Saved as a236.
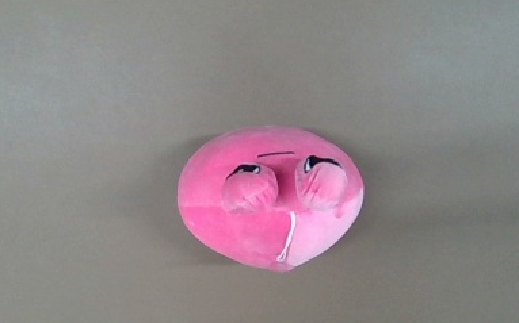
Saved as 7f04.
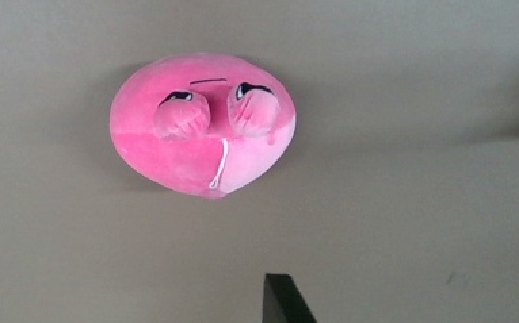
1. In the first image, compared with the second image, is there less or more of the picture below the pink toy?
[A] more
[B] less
[B]
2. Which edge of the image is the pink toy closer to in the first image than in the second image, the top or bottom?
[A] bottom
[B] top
[A]
